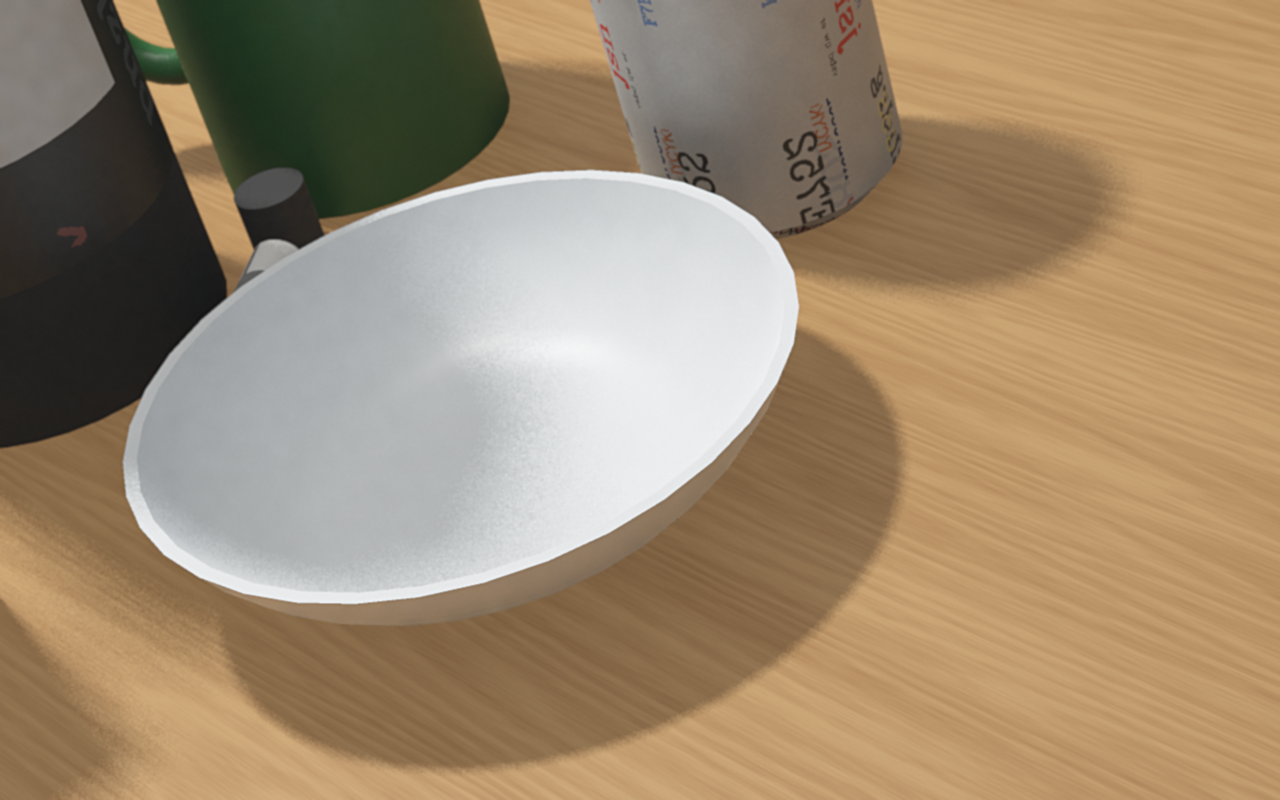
Depth to the bowl at column 464, row 398, please.
62.0 centimeters
What is the distance between the camera and the surface at column 177, row 30?
69.1 centimeters
Estimate the distance between the camera and the cap at column 278, row 208.
68.2 centimeters
So how far away from us is the surface at column 601, row 25 in this picture?
63.0 centimeters
Not the pixel distance, the real one: how far is the cap at column 278, row 208 from the bowl at column 464, row 398?
9.2 centimeters
Work out how far the surface at column 666, row 92 is from the camera's viewpoint.
62.3 centimeters
Does the camera see the surface at column 425, row 605 at a greater distance than the surface at column 121, row 131? True or false?
false
Find the depth of the surface at column 615, row 130.
70.6 centimeters
